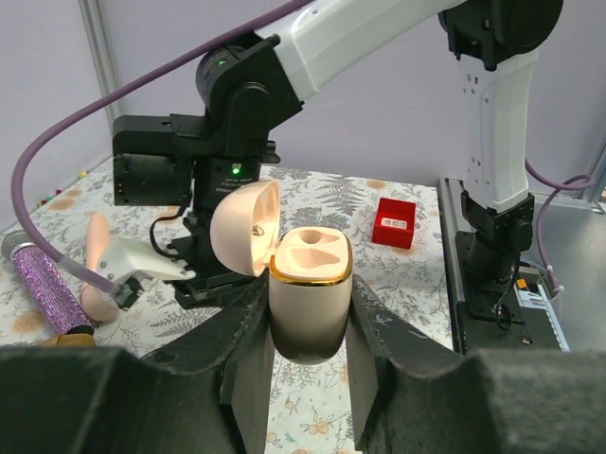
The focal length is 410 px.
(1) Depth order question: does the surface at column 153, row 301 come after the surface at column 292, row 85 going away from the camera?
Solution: yes
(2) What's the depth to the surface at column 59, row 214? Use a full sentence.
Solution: Along the camera's viewing axis, the surface at column 59, row 214 is 714 mm out.
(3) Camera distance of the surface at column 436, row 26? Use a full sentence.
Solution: The surface at column 436, row 26 has a depth from the camera of 715 mm.
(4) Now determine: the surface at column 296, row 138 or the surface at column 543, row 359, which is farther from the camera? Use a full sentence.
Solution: Of the surface at column 296, row 138 and the surface at column 543, row 359, the one sitting further away is the surface at column 296, row 138.
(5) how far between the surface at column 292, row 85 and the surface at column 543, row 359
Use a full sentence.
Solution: The 3D distance between the surface at column 292, row 85 and the surface at column 543, row 359 comes to 306 mm.
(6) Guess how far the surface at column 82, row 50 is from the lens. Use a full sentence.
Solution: As far as I can tell, the surface at column 82, row 50 is 819 mm from the camera.
